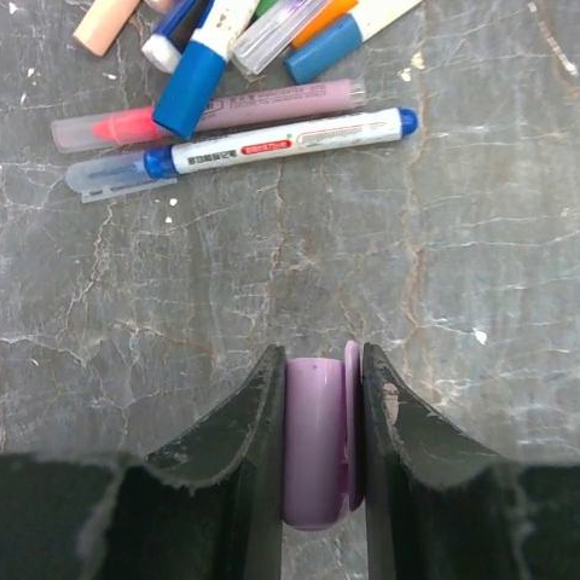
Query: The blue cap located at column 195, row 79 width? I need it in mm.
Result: 15 millimetres
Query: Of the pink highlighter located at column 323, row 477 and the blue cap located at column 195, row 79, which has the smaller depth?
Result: the pink highlighter
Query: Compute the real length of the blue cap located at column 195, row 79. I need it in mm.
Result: 31 millimetres
